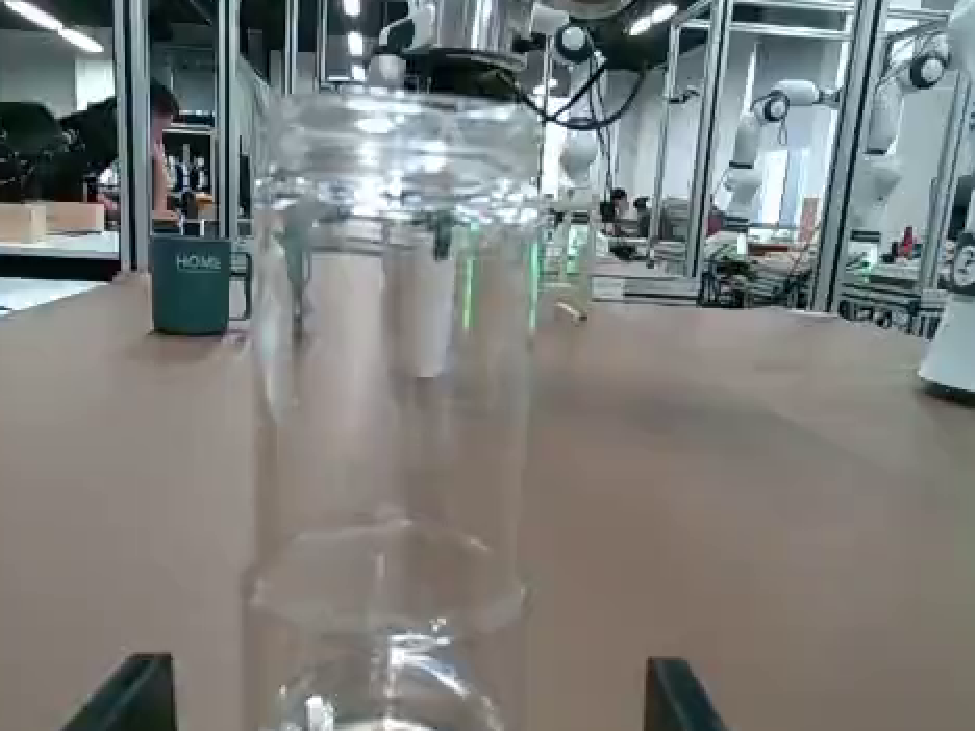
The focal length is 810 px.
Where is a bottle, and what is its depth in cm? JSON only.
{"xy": [396, 200], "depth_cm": 14.0}
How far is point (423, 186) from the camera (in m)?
0.140
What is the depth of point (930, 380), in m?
0.773
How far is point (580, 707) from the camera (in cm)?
24.9
